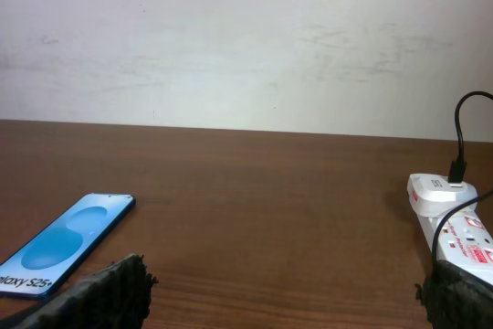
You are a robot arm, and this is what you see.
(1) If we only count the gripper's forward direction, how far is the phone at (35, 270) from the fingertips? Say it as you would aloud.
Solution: one hundred forty-nine millimetres
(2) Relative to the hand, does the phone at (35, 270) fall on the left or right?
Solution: left
